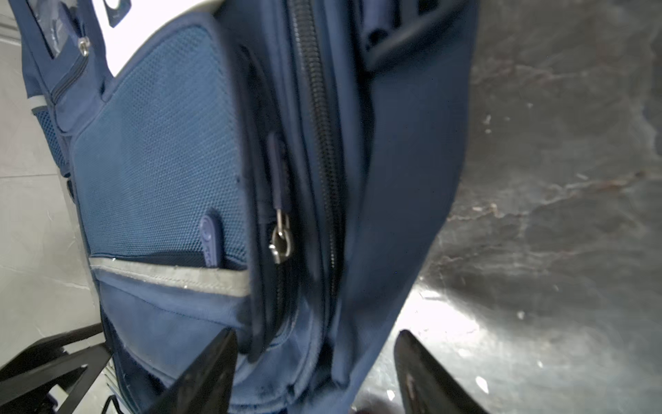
Query: From where this photo was taken, how far away is the spot at pixel x=168, y=208?
Result: 118 mm
Query: Depth of the spot at pixel x=508, y=249 from the viewer?
Result: 92 mm
Query: Camera distance of the spot at pixel x=97, y=76?
Result: 158 mm
